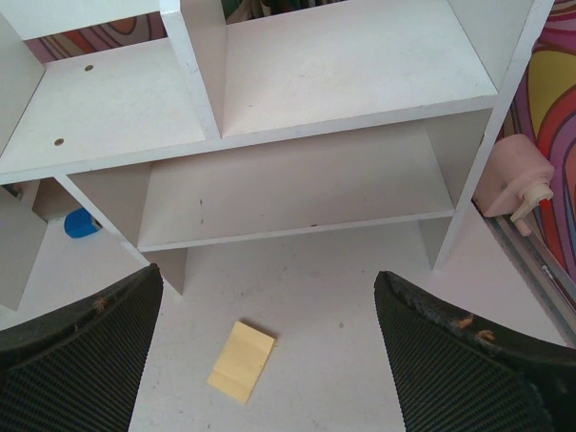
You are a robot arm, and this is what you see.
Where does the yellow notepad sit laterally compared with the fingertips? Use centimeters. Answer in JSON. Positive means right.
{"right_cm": -3.5}
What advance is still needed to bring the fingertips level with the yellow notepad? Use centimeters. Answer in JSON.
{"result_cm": 7.3}
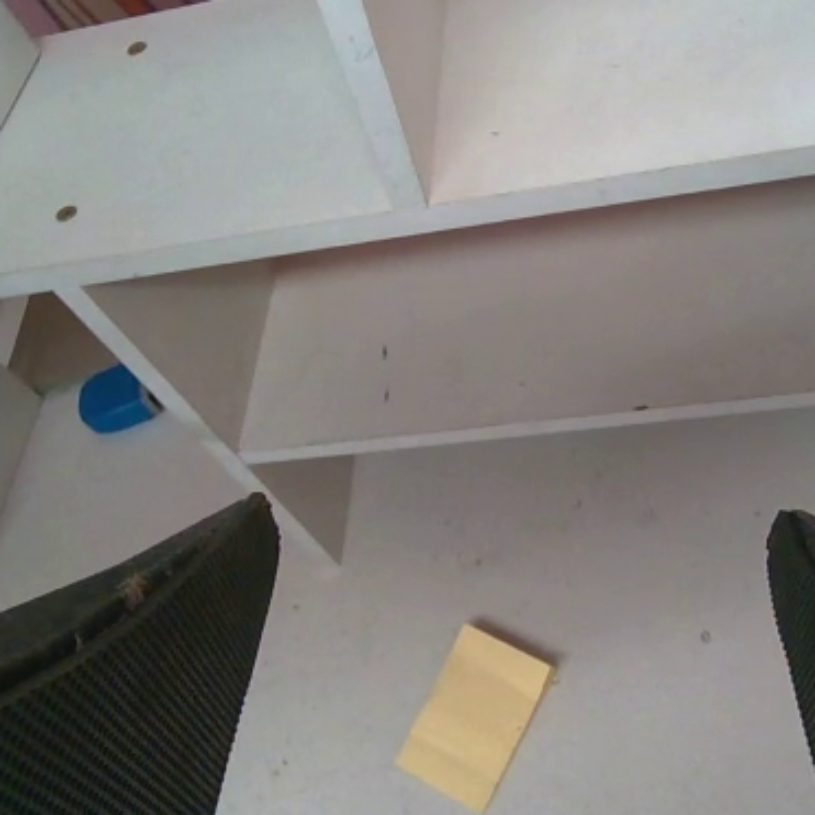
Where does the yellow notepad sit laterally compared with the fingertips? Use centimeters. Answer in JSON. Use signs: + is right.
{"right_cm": -2.8}
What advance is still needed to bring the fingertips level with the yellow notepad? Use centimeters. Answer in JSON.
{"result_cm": 7.6}
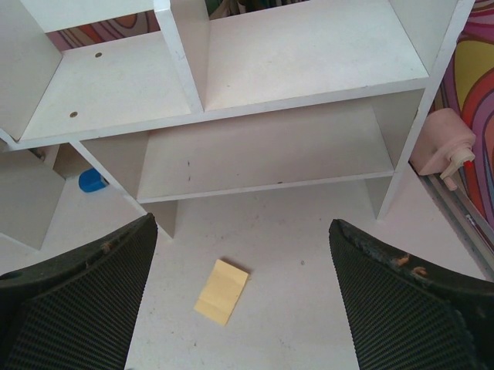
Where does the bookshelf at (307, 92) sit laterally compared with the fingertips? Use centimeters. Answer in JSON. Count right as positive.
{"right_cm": 5.1}
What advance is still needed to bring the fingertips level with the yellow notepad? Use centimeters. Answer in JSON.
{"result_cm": 9.1}
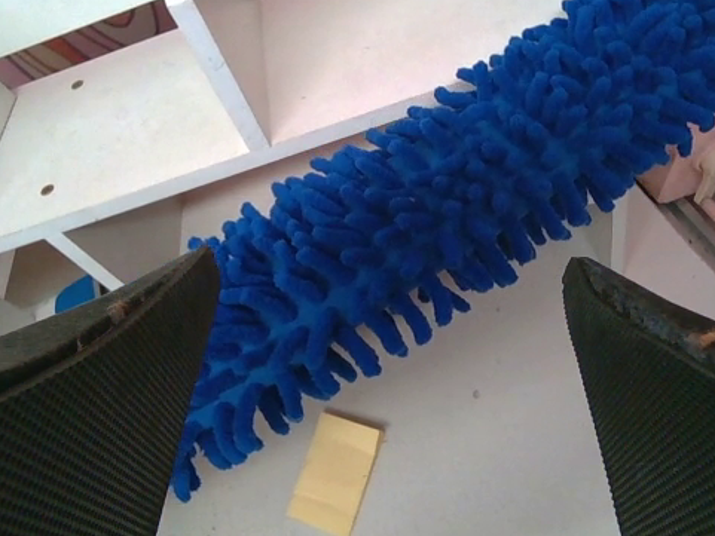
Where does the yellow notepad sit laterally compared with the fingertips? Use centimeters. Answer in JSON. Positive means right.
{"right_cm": -4.7}
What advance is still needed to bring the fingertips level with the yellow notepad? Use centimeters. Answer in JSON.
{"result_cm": 2.8}
